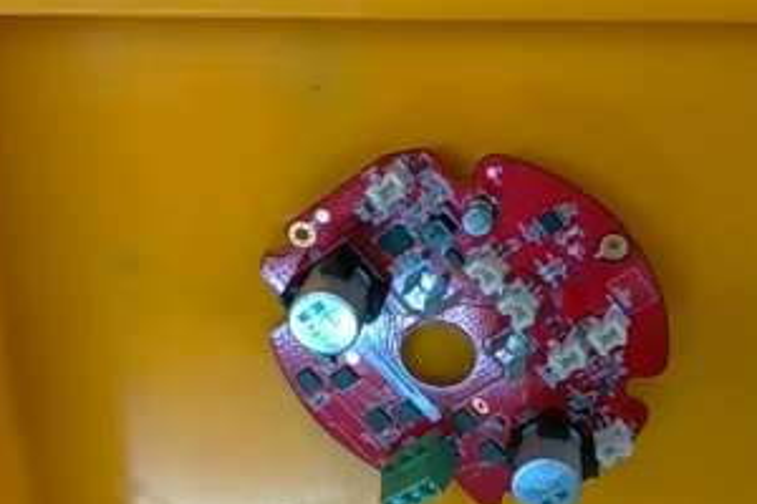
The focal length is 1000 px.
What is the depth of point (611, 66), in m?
0.219
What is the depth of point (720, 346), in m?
0.241
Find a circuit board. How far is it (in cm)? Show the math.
Pixel: (463, 326)
Edges: (348, 179), (595, 475)
Span in pixels = √((595 − 348)² + (475 − 179)²) = 386 px
True span ≈ 9.0 cm
Distance = focal length × true span / span in pixels = 1000 × 9.0 / 386 = 23.3 cm
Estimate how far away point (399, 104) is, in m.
0.220
